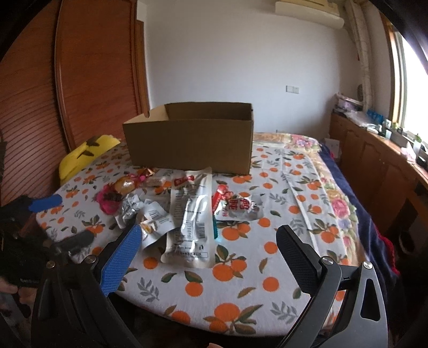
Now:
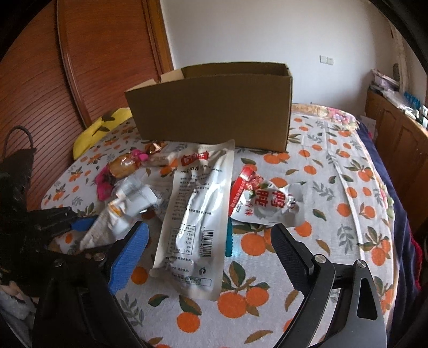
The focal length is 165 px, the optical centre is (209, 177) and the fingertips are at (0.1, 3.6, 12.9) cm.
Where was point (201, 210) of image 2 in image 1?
[194, 211]
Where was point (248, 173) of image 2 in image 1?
[223, 189]
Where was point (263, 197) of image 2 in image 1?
[234, 204]
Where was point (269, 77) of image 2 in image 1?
[236, 121]
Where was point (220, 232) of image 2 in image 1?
[208, 224]
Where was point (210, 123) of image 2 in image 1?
[191, 154]
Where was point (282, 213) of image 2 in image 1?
[248, 212]
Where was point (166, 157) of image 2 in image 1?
[160, 180]
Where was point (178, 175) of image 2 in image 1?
[174, 192]
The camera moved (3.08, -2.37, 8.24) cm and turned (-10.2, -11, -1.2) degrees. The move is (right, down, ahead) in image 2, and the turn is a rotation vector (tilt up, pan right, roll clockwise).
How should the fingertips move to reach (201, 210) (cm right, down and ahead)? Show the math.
In image 1: (194, 211)
Lens distortion: small
With the camera's turn undone = (194, 211) rotated by (10.2, 11, 1.2) degrees = (225, 181)
Parallax in y = 181 - 210 = -29 px
Pixels from centre = 181 - 177 = 4 px
Depth = (focal length * move down - pixels from centre * move ahead) / parallax = (165 * (-2.37) - 4 * 8.24) / (-29) = (-391.05 - 32.96) / (-29) = -424.01 / (-29) = 14.6 cm
Right of the camera = (x - centre x) * depth / focal length = (201 - 209) * 14.6 / 165 = -0.7 cm
Down from the camera = (y - centre y) * depth / focal length = (210 - 177) * 14.6 / 165 = 2.9 cm
From the fingertips = (right, down, depth) - fingertips = (-0.7, 2.9, 14.6) - (0.1, 3.6, 12.9) = (-0.8, -0.7, 1.7) cm
Between the fingers? no
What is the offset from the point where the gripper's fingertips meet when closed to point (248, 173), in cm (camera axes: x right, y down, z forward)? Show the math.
In image 1: (223, 189)
Lens distortion: small
With the camera's turn undone = (223, 189) rotated by (10.2, 11, 1.2) degrees = (256, 160)
Parallax in y = 160 - 173 = -13 px
Pixels from centre = 160 - 177 = -17 px
Depth = (focal length * move down - pixels from centre * move ahead) / parallax = (165 * (-2.37) - (-17) * 8.24) / (-13) = (-391.05 - (-140.08)) / (-13) = -250.97 / (-13) = 19.3 cm
Right of the camera: about 4.7 cm
Down from the camera: about -0.4 cm
From the fingertips = (right, down, depth) - fingertips = (4.7, -0.4, 19.3) - (0.1, 3.6, 12.9) = (4.6, -4.0, 6.4) cm
Between the fingers? no
